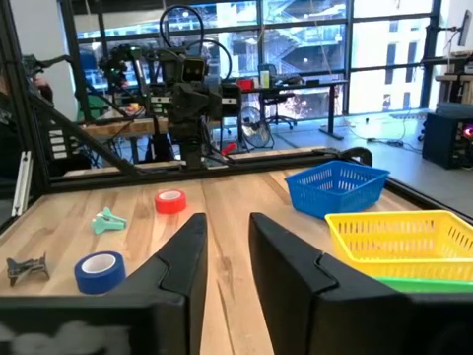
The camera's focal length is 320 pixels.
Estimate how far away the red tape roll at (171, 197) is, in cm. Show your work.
Physical size ~ 5.6 cm
Edges: (155, 201), (185, 201)
Size in pixels = 185 - 155 = 30 px
Depth = focal length * physical size / size in pixels = 320 * 5.6 / 30 = 59.7 cm
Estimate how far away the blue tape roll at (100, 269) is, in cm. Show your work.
Physical size ~ 5.7 cm
Edges: (76, 278), (123, 267)
Size in pixels = sqrt((123 - 76)**2 + (278 - 267)**2) = 48 px
Depth = focal length * physical size / size in pixels = 320 * 5.7 / 48 = 38.0 cm
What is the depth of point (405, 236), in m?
0.407
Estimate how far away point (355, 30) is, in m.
4.010
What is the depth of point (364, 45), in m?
4.063
